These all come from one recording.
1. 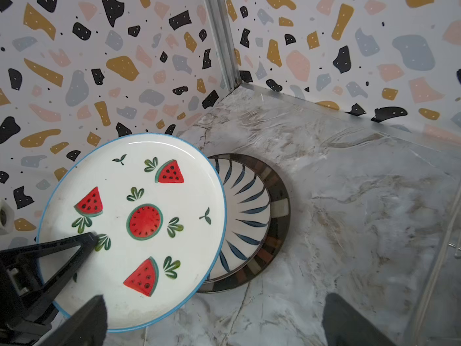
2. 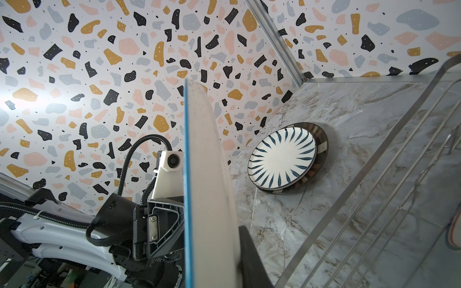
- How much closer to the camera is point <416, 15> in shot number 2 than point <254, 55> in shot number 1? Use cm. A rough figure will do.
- 24 cm.
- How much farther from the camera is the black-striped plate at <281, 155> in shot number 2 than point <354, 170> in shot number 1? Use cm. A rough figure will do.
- 9 cm.
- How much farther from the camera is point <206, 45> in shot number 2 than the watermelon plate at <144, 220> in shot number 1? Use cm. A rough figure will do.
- 36 cm.
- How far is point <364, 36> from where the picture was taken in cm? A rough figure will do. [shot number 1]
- Roughly 36 cm.
